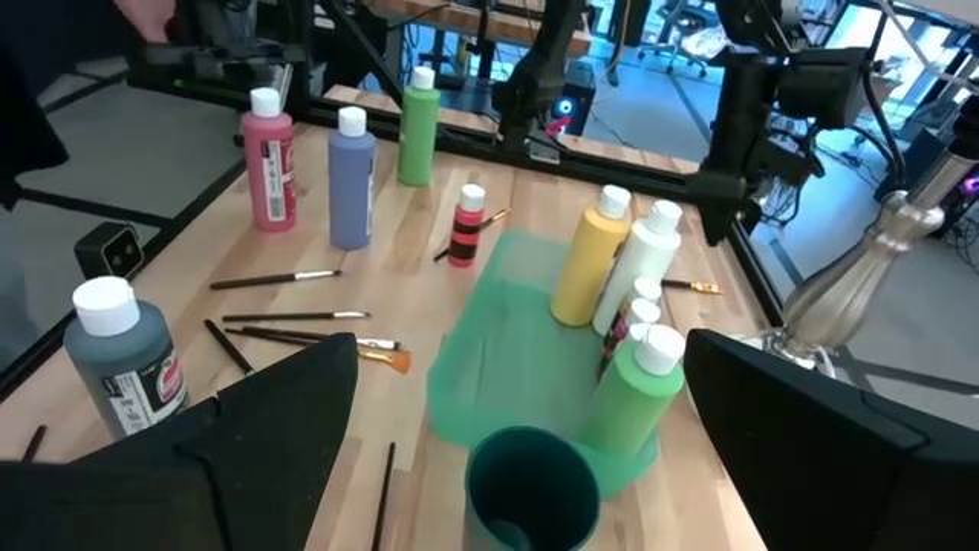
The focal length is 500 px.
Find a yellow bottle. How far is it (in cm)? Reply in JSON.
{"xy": [603, 224], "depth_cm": 47.6}
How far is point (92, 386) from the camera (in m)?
0.287
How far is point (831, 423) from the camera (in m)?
0.068
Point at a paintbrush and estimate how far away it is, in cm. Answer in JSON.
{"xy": [500, 215], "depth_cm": 71.5}
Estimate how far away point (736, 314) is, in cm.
63.4
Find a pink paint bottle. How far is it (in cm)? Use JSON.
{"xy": [266, 123], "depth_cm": 51.5}
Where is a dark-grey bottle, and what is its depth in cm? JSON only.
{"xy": [127, 352], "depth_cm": 28.1}
